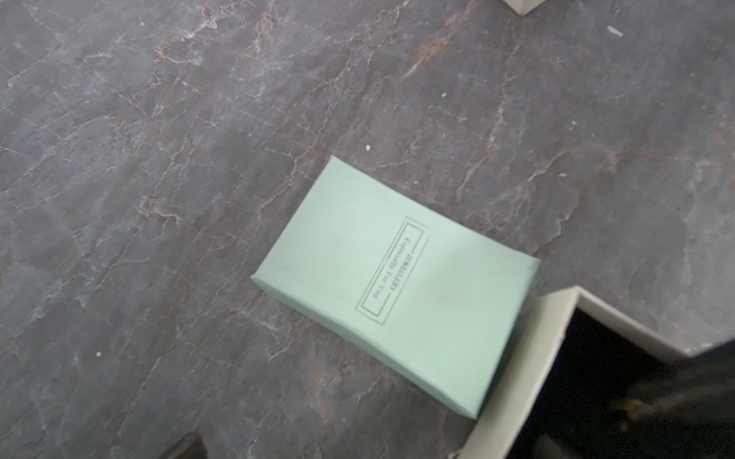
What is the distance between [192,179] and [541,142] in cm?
16.3

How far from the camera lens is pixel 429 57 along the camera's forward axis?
181 mm

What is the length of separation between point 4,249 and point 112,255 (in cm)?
5.0

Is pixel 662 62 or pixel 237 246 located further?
pixel 662 62

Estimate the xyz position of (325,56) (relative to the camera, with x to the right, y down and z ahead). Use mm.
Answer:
(-22, -85, 185)

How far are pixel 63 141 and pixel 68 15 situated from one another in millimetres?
86

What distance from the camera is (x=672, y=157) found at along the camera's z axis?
6.01 inches

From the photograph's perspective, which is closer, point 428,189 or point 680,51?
point 428,189

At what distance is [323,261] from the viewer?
4.37 inches

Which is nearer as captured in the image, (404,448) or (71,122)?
(404,448)

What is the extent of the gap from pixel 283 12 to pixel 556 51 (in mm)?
149

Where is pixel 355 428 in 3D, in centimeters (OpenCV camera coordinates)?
(-0.4, 6.7, 11.7)

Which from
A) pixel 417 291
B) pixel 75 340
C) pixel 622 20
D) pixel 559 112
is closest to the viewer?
pixel 417 291

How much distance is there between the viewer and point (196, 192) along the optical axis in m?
0.16

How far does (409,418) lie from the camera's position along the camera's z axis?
0.386 feet

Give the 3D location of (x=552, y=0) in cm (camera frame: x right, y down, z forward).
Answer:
(10.2, -11.7, 19.3)

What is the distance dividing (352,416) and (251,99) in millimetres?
147

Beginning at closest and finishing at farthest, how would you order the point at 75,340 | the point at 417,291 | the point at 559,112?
1. the point at 417,291
2. the point at 75,340
3. the point at 559,112

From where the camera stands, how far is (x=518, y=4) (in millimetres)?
188

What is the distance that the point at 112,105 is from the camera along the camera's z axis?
0.589 ft

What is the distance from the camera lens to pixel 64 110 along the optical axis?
0.18 meters

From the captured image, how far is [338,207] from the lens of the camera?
4.65 inches

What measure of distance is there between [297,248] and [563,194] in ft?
0.38
